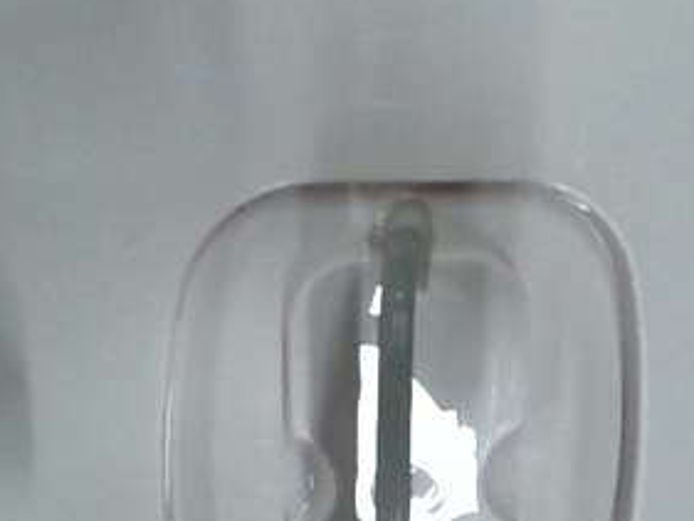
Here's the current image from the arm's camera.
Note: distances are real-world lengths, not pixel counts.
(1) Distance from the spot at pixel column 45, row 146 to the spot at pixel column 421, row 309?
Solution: 7.7 cm
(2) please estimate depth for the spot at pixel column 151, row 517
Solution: 19.1 cm
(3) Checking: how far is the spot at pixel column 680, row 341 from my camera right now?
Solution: 19.6 cm
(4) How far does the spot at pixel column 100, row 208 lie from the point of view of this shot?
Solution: 17.7 cm
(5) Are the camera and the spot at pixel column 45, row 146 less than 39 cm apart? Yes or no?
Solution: yes
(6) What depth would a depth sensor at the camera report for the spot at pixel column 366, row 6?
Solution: 17.4 cm
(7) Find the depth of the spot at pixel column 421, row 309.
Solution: 19.0 cm
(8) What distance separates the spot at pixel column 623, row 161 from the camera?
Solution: 18.6 cm
